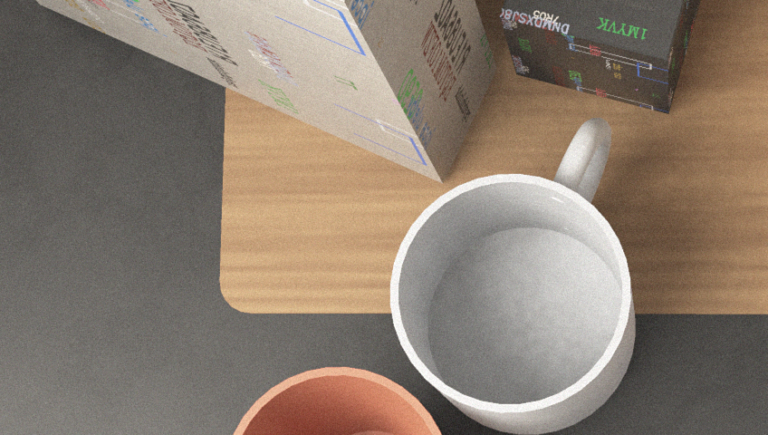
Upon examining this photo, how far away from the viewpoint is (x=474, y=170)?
3.022 ft

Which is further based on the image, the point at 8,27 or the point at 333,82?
the point at 8,27

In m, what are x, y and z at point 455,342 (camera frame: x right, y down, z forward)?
(0.029, 0.051, 0.905)

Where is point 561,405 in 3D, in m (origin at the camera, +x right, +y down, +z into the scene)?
(0.065, 0.069, 0.810)

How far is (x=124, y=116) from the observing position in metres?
0.95

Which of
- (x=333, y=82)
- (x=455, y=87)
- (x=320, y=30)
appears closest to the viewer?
(x=320, y=30)

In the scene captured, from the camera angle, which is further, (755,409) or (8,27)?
(8,27)

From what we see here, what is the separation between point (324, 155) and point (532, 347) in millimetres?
120

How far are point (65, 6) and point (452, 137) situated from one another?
0.17m

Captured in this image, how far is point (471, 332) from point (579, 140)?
11.5 cm

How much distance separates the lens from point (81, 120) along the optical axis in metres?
0.95

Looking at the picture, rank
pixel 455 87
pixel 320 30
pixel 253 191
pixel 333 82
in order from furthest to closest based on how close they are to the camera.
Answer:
pixel 253 191, pixel 455 87, pixel 333 82, pixel 320 30

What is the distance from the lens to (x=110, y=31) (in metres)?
0.94

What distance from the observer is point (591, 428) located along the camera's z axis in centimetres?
89.7

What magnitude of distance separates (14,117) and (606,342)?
0.27m

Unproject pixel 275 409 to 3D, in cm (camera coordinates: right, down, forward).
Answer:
(-4.0, 7.1, 82.3)

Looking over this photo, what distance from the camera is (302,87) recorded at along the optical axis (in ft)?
2.76

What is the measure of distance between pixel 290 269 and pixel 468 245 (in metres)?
0.08

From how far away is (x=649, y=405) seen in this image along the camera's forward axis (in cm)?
89.6

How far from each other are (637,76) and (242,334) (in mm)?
198

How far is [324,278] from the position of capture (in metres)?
0.92

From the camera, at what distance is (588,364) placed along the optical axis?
2.943ft

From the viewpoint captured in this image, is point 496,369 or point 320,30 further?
point 496,369
